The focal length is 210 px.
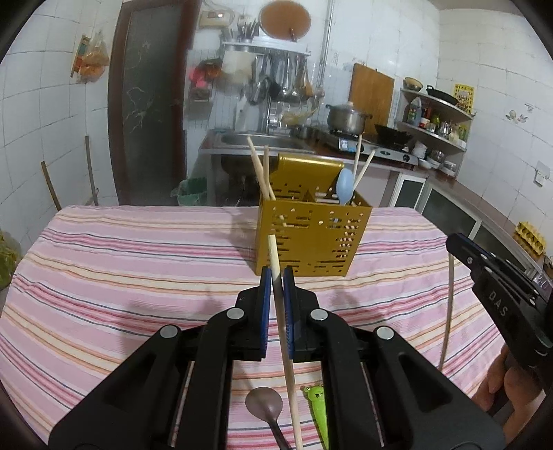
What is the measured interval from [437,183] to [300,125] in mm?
1087

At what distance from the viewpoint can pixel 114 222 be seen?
352mm

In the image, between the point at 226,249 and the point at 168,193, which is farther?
the point at 168,193

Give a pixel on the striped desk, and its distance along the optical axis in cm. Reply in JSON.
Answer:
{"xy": [104, 263], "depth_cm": 26.3}

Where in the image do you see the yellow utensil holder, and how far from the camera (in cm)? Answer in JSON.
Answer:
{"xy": [311, 239], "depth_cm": 28.8}

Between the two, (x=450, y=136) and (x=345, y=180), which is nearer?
(x=345, y=180)

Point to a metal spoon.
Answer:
(264, 408)

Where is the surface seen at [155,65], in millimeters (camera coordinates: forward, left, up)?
(1007, 843, 1072)

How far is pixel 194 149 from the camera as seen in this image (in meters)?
1.41

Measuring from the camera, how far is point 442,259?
38.2 cm

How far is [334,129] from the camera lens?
1.20m

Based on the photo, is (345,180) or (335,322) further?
(345,180)

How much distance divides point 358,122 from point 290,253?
1153mm

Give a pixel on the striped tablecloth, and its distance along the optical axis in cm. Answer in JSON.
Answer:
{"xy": [138, 263], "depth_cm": 28.4}

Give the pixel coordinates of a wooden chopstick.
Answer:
[282, 312]

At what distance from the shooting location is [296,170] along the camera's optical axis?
1.024 ft

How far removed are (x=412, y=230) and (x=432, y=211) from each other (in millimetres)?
1125

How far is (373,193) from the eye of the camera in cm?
131.5

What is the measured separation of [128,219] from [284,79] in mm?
1308

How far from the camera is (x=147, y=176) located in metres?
1.45

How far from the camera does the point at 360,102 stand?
56.06 inches

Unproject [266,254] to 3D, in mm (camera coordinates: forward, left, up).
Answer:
(296, 13, -47)
